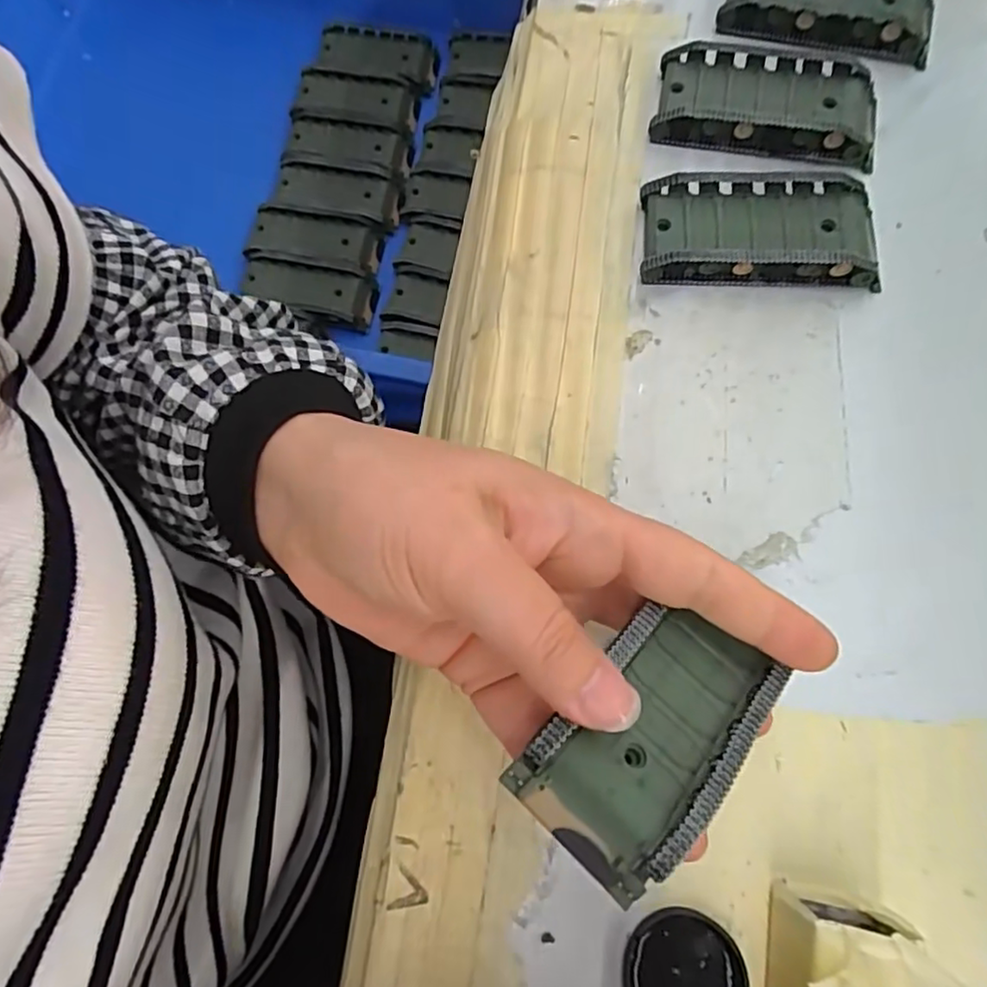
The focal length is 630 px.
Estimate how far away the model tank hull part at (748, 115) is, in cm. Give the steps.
Opposite edges: (661, 88), (876, 118)
True span: about 9.6 cm
Apparent span = sqrt((876 - 661)^2 + (118 - 88)^2) = 217 px
Distance = focal length * true span / apparent span = 630 * 9.6 / 217 = 27.9 cm
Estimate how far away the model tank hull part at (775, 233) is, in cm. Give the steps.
Opposite edges: (643, 226), (874, 235)
True span: about 9.6 cm
Apparent span = sqrt((874 - 643)^2 + (235 - 226)^2) = 231 px
Distance = focal length * true span / apparent span = 630 * 9.6 / 231 = 26.2 cm
